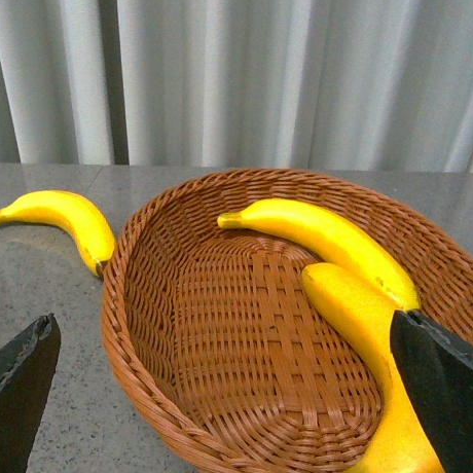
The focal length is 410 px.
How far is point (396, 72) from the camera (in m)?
0.570
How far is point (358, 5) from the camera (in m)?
0.540
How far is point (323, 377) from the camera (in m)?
0.270
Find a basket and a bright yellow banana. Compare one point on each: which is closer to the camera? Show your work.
Basket: at (246, 383), depth: about 26.6 cm
Bright yellow banana: at (341, 244), depth: about 35.0 cm
Compare the depths: 26.6 < 35.0
Answer: basket
